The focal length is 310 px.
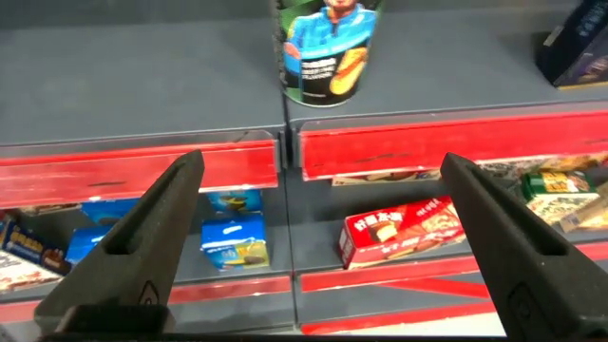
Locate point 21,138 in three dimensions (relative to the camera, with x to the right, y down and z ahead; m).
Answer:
(-0.197, -0.022, 0.217)

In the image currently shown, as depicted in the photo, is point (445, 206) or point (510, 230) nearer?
point (510, 230)

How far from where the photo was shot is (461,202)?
11.0cm

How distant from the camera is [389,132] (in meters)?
0.230

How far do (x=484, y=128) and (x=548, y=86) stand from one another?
6.0cm

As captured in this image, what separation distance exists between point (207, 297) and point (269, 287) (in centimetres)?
11.2

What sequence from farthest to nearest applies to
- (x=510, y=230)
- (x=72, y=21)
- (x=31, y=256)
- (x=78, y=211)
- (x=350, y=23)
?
(x=78, y=211) → (x=31, y=256) → (x=72, y=21) → (x=350, y=23) → (x=510, y=230)

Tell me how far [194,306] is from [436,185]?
51.0 cm

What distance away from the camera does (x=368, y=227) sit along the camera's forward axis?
0.468 meters

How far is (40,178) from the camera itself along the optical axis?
222 mm

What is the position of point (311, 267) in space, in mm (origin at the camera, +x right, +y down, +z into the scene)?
(15, 164, 524)

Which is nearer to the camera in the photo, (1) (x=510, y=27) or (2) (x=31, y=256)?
(1) (x=510, y=27)

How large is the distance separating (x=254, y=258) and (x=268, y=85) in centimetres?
33.3

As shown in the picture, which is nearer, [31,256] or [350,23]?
[350,23]

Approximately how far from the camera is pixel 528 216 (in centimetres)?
8.7

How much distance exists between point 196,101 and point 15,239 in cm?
40.1

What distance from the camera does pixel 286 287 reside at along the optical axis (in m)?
0.543

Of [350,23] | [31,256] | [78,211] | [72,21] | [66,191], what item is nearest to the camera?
[350,23]

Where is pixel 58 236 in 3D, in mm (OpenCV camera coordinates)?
(-407, 111, 516)

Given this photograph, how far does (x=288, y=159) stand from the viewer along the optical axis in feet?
0.809

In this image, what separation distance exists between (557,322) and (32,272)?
0.612 metres

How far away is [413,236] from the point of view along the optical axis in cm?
47.1

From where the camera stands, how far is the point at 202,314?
606mm
